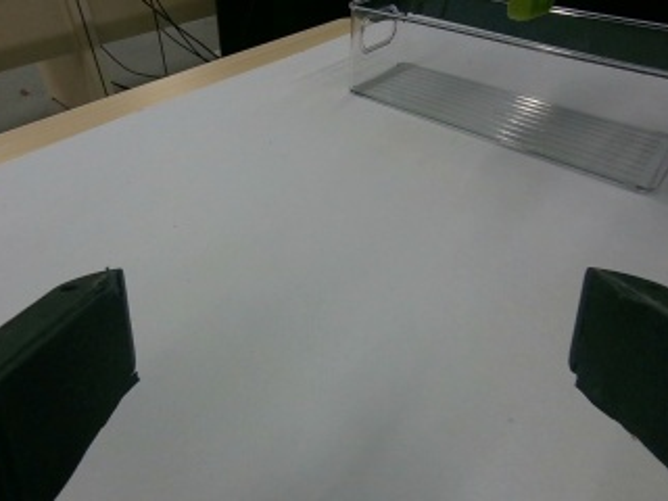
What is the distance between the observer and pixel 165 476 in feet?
0.533

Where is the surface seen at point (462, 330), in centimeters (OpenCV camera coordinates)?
(6.1, 3.9, 22.0)

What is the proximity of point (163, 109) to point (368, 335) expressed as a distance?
284mm

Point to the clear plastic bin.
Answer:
(550, 103)

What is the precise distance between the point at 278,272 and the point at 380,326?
0.206 ft

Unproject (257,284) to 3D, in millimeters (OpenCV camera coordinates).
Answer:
(-40, 18, 236)

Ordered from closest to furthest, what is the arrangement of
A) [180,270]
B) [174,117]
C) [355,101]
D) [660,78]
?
[180,270] → [660,78] → [174,117] → [355,101]

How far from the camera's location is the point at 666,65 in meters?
0.313

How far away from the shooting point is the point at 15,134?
0.376 m

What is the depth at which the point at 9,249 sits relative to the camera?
24.7cm

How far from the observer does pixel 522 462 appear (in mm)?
174

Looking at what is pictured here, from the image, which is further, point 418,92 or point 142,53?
point 142,53

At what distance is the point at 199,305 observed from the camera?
0.224m

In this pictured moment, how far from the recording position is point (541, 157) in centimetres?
34.0

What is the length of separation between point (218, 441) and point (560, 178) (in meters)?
0.279

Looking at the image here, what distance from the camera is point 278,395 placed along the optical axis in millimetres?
189

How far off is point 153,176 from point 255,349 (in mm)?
165

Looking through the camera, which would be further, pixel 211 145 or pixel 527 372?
pixel 211 145
